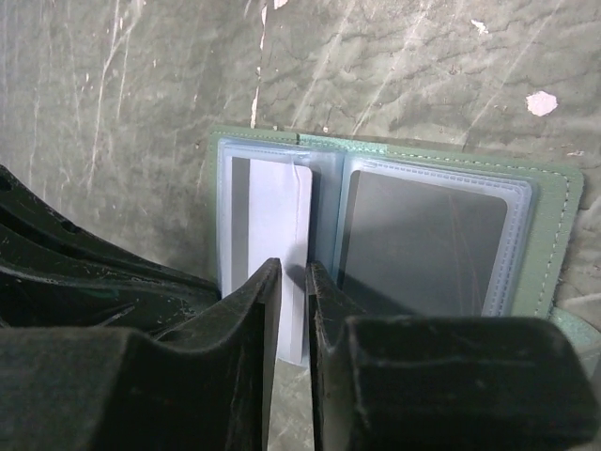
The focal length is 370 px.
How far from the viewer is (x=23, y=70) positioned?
37.6cm

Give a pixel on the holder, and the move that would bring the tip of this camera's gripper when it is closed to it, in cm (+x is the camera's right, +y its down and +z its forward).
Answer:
[324,174], offset (1.0, -3.6, -0.4)

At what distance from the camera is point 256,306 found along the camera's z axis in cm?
9.6

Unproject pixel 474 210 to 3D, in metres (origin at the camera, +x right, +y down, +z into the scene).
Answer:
(0.051, -0.004, 0.112)

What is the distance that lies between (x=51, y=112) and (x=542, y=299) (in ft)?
1.350

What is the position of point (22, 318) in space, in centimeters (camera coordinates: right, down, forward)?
(-12.2, 4.1, 15.6)

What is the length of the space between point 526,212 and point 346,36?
0.295ft

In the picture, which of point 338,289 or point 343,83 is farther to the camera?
point 343,83

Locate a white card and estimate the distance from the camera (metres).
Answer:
[272,207], 0.157 metres

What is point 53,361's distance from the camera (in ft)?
0.105

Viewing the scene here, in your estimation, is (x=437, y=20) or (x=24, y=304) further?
(x=24, y=304)

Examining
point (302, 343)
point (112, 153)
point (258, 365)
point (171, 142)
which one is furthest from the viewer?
point (112, 153)

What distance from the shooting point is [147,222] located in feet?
0.843

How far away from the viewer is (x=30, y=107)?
0.381m

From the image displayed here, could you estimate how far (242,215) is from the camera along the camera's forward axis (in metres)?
0.169

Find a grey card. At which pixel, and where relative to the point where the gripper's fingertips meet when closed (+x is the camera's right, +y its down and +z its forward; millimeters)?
(423, 244), offset (42, -10, -27)

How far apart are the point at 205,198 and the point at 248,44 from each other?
8.5cm

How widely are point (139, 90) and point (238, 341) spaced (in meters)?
0.223

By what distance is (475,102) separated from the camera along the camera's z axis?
11.5cm

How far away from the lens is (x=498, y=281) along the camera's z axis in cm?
11.1
